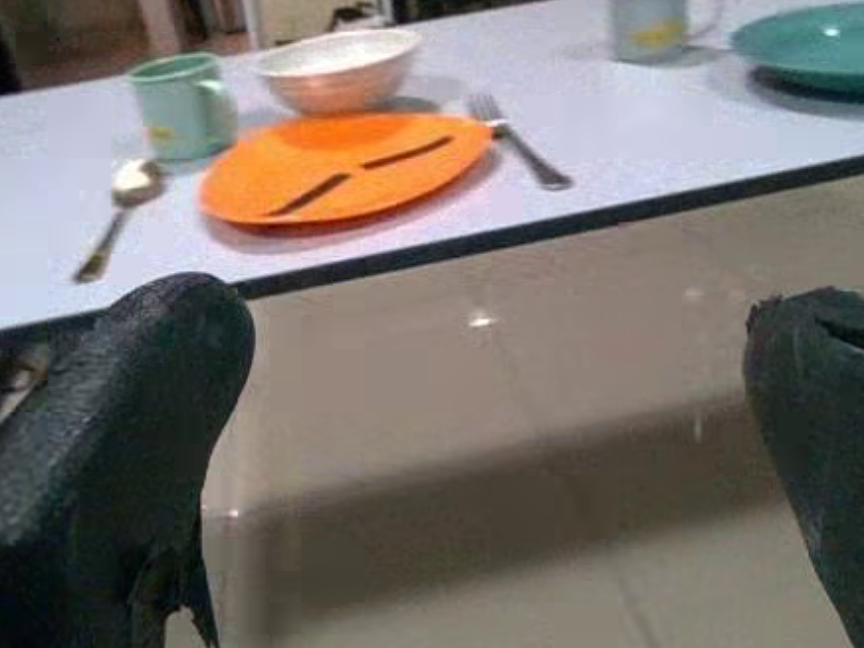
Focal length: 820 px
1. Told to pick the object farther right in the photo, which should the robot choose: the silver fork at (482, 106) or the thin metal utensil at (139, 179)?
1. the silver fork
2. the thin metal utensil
1
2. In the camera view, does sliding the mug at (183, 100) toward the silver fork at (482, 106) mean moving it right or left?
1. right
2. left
1
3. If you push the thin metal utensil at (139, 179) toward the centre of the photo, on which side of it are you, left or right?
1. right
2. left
2
